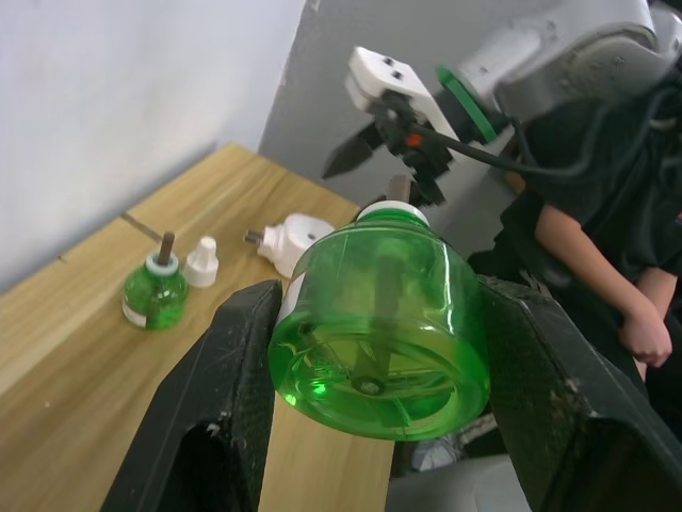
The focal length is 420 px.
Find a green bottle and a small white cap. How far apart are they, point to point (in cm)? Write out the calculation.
Green bottle: at (377, 354), depth ~ 7.7 cm
Small white cap: at (199, 271), depth ~ 33.5 cm
Offset across the image ~ 12.0 cm
Depth offset = 33.5 - 7.7 = 25.8 cm
Straight-line distance = sqrt(offset across the image**2 + depth offset**2) = sqrt(12.0**2 + 25.8**2) = 28.5 cm
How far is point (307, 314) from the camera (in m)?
0.076
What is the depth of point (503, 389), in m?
0.079
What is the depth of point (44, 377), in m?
0.261
